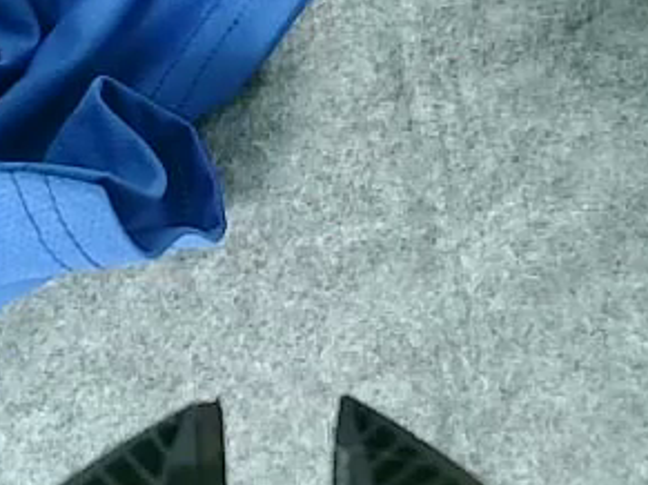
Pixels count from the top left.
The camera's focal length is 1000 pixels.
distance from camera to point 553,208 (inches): 9.5
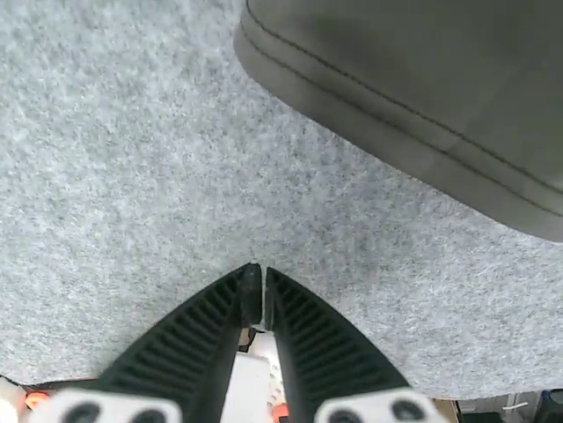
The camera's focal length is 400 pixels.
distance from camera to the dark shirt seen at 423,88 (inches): 4.8
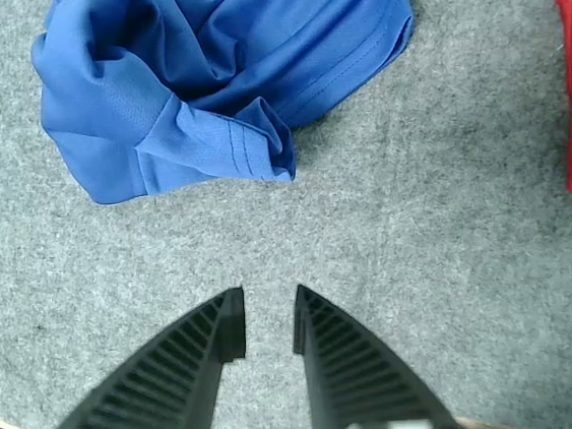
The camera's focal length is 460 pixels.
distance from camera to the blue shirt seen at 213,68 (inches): 10.2
